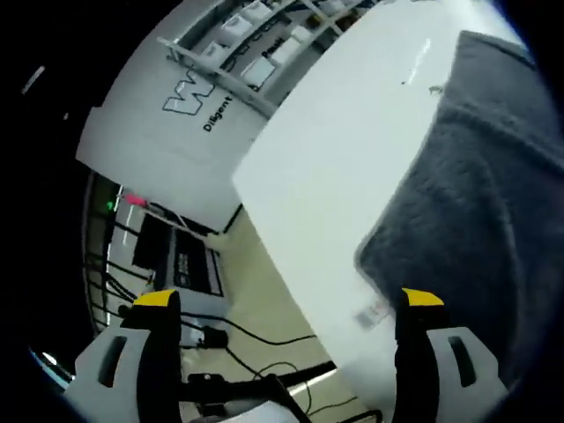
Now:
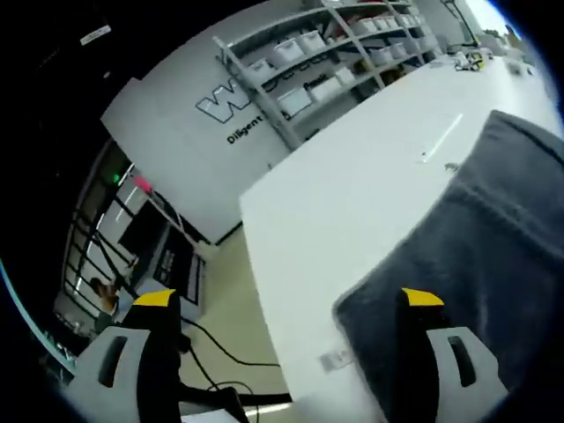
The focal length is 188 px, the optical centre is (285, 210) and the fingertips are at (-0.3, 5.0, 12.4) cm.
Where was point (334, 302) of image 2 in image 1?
[354, 253]
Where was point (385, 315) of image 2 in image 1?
[411, 253]
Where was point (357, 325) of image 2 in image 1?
[385, 272]
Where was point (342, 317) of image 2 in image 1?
[367, 267]
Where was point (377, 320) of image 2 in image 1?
[404, 262]
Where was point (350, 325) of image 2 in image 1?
[377, 274]
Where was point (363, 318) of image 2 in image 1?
[389, 262]
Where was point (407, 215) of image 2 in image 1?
[406, 146]
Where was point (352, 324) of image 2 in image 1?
[379, 272]
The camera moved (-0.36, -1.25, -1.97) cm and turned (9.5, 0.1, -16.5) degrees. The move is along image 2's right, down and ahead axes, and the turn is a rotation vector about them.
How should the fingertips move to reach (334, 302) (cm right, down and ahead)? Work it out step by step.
In image 1: (354, 253)
Lens distortion: too large to triangulate
Depth ≈ 24.7 cm
Right of the camera ≈ 7.2 cm
Down from the camera ≈ 13.5 cm
Offset = (right, down, depth) - fingertips = (7.2, 13.5, 24.7) - (-0.3, 5.0, 12.4) = (7.5, 8.5, 12.3) cm
Would closing now pinch that exact spot? no
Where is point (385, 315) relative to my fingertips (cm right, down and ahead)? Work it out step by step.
In image 1: (411, 253)
Lens distortion: too large to triangulate
Depth ≈ 18.6 cm
Right of the camera ≈ 12.7 cm
Down from the camera ≈ 13.2 cm
Offset = (right, down, depth) - fingertips = (12.7, 13.2, 18.6) - (-0.3, 5.0, 12.4) = (13.0, 8.2, 6.2) cm
Would closing now pinch that exact spot? no
